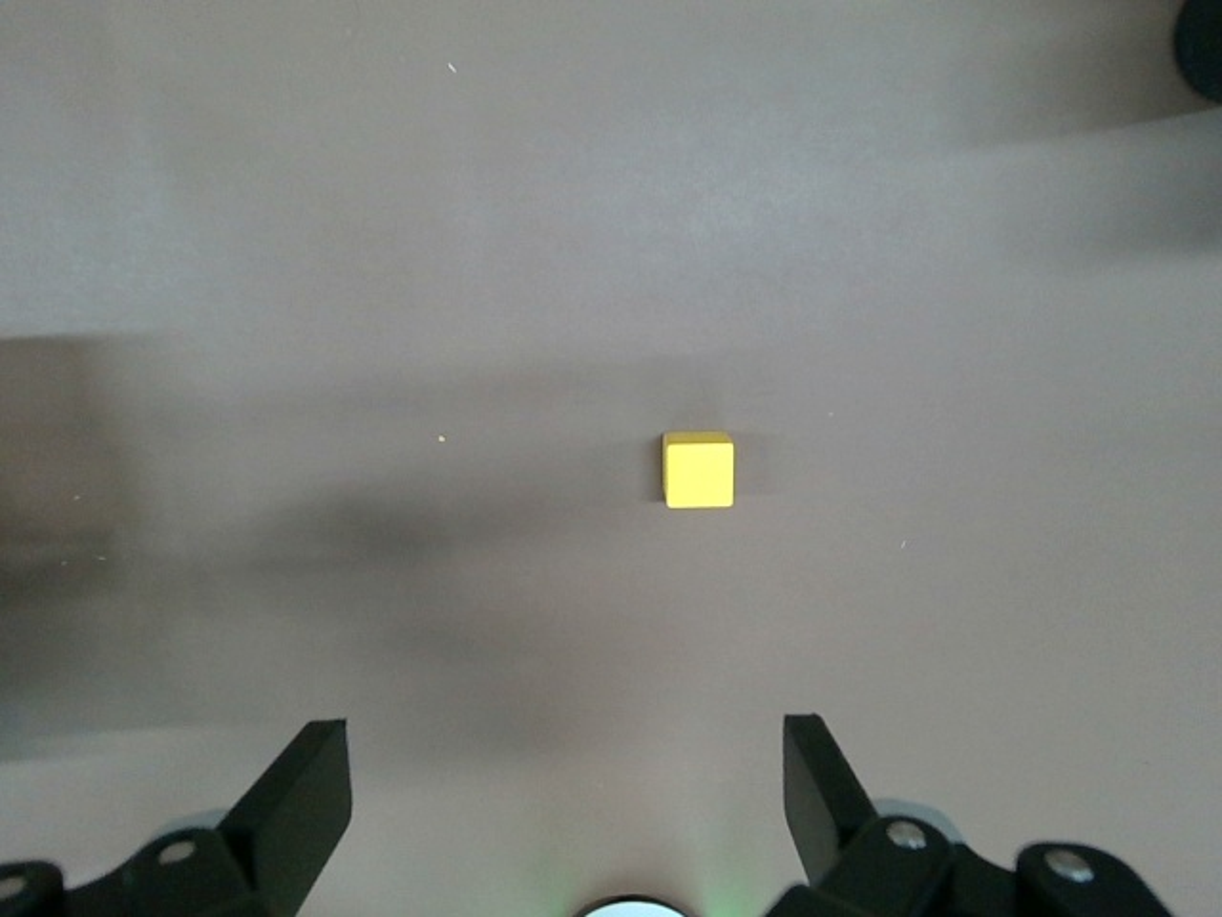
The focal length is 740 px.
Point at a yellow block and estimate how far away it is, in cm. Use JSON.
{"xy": [695, 470], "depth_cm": 55.2}
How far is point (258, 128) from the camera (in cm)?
54.1
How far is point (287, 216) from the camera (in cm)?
55.6
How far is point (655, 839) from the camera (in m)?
0.689
